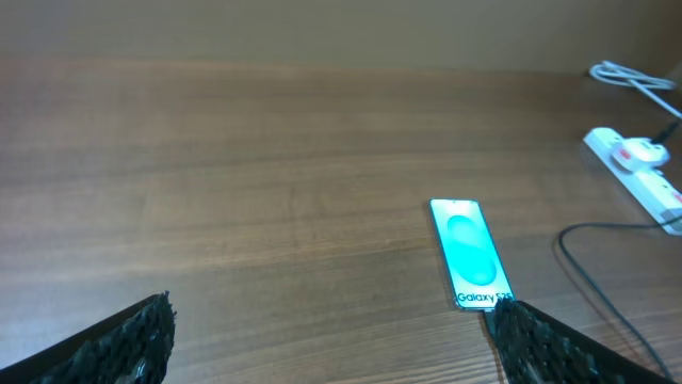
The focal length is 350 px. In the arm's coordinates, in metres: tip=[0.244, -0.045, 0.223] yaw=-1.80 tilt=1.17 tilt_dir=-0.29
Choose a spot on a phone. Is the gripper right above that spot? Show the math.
Phone: pixel (480, 282)
Where the gripper would land: below the picture
Gap right in the picture ≈ 0.191 m
Gap up in the picture ≈ 0.138 m
Picture right, in the arm's axes = (cos(yaw), sin(yaw)) = (cos(-1.80), sin(-1.80)) = (-0.227, -0.974)
Picture up, in the arm's axes = (-sin(yaw), cos(yaw)) = (0.974, -0.227)
Move = gap right × picture right + gap up × picture up = 0.191 × (-0.227, -0.974) + 0.138 × (0.974, -0.227) = (0.091, -0.217) m
Goal = tip + move = (0.244, -0.045) + (0.091, -0.217) = (0.335, -0.262) m
Distance to move = √(0.091² + (-0.217)²) = 0.235 m
Lined up (within 0.02 m)? 0.235 ≥ 0.02, so no
